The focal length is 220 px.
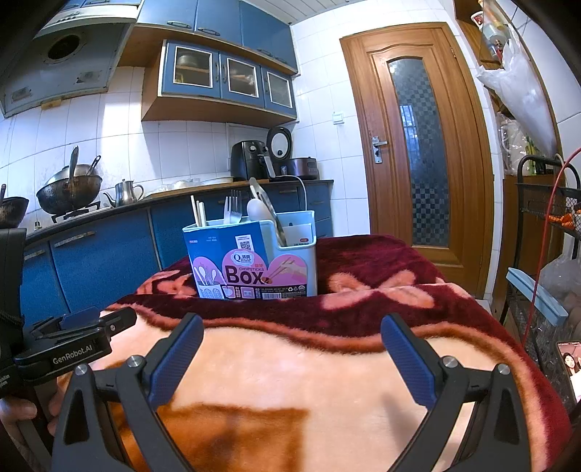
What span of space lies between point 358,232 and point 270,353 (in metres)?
1.46

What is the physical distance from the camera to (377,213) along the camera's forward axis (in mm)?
1396

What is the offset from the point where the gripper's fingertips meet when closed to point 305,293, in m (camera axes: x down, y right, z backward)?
(0.020, 0.019, -0.175)

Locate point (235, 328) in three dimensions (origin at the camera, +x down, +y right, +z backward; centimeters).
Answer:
(8.6, -6.2, -23.5)

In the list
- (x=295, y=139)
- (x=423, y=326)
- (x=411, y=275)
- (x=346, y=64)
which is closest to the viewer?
(x=423, y=326)

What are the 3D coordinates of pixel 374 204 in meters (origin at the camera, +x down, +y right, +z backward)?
(-0.314, 0.559, -1.391)

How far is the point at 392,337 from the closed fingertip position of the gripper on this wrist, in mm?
60

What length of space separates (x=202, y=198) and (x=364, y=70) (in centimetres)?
137.4

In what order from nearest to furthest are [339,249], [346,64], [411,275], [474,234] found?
[411,275] < [339,249] < [474,234] < [346,64]

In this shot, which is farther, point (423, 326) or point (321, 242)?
point (321, 242)

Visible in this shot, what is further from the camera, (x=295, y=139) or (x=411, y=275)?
(x=295, y=139)

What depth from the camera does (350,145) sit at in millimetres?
1384

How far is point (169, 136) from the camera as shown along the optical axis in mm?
1075

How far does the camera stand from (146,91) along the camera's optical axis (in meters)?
0.80

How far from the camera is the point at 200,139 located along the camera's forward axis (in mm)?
1246

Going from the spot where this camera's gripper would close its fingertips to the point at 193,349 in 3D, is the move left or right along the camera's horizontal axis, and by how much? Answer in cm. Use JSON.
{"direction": "left", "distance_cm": 4.7}

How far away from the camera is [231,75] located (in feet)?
3.31

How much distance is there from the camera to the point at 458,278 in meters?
1.16

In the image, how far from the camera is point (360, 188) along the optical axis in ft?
4.75

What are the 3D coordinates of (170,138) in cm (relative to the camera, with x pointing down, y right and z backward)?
(-69.5, -73.3, -108.5)

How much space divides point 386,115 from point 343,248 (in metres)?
1.20

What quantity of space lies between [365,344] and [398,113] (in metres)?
1.46

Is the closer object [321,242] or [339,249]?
[339,249]

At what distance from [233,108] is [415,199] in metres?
1.28

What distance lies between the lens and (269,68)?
4.019 ft

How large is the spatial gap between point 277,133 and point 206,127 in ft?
1.74

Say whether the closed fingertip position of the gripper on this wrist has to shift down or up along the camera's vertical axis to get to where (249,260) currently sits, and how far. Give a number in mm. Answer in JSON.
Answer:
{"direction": "up", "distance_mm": 26}
